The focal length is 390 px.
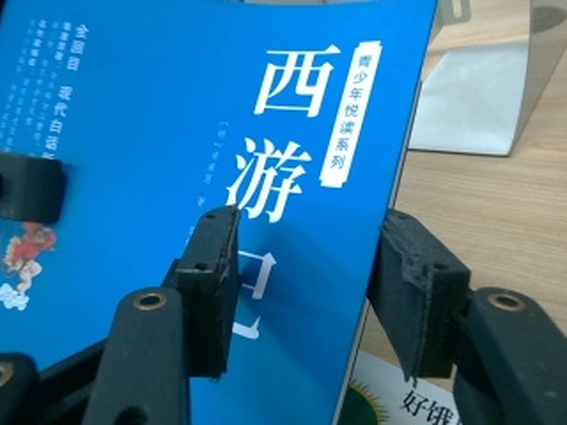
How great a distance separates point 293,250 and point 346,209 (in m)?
0.016

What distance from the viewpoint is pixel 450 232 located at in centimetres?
20.4

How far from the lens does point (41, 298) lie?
0.131 m

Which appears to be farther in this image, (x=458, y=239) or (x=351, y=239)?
(x=458, y=239)

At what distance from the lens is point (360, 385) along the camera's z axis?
6.02 inches

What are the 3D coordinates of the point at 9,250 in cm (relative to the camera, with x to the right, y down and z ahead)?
(-10.7, 1.5, 14.6)

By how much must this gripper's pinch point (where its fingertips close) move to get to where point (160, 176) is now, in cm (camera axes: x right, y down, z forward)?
(-4.3, -1.8, 0.7)

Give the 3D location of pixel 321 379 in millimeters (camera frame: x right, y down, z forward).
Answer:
(9, 38, 89)

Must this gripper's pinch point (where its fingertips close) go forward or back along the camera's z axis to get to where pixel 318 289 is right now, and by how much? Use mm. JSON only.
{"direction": "back", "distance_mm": 21}

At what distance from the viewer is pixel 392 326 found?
84 millimetres

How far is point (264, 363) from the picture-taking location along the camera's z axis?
9.4 centimetres

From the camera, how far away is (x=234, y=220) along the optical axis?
0.089 metres

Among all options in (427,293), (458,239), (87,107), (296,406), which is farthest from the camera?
(458,239)

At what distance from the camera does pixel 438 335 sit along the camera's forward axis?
0.234ft

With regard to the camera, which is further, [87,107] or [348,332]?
[87,107]

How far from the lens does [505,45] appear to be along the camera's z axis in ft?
1.002

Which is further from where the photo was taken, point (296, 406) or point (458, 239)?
point (458, 239)

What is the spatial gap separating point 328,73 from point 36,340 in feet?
0.417

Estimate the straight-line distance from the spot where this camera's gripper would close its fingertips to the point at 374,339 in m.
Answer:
0.093

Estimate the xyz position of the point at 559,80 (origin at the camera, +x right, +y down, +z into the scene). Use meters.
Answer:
(0.179, -0.086, 0.254)

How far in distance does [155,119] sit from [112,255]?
47mm

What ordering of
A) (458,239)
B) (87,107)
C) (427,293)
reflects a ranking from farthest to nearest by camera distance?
1. (458,239)
2. (87,107)
3. (427,293)

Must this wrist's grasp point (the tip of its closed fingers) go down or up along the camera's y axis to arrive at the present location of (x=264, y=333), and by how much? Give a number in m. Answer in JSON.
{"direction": "down", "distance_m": 0.023}

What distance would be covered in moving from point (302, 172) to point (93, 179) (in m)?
0.079

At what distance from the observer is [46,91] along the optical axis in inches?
5.98

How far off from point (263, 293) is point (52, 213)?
0.091 meters
